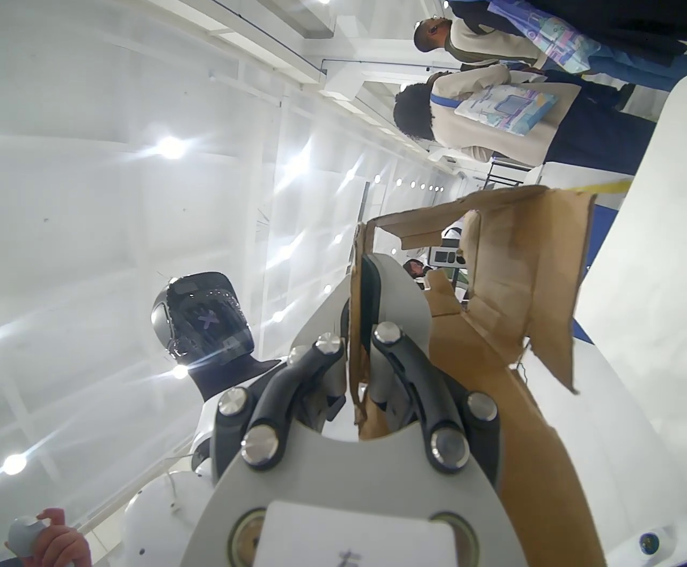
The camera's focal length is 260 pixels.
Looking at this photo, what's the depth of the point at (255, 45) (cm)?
335.5
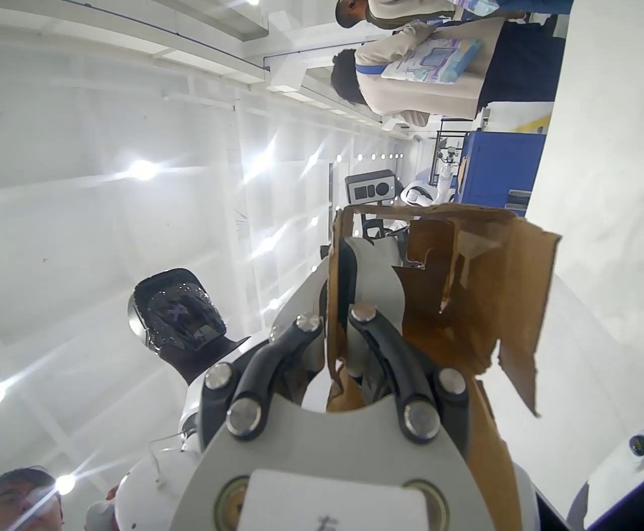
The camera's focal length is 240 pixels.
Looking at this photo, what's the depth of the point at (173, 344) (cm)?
49.2
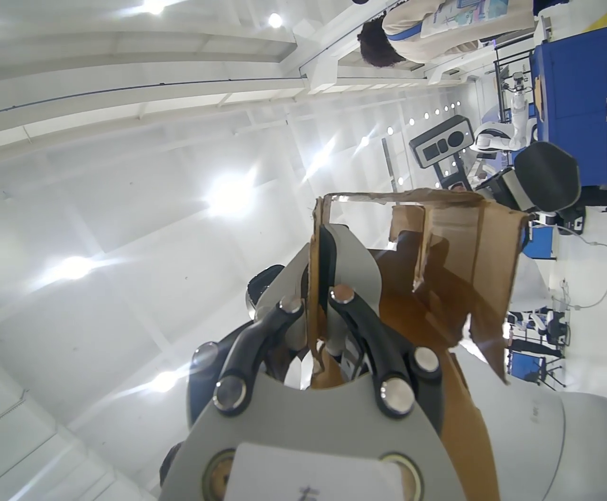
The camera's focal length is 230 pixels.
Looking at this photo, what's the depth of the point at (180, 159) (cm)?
372.0
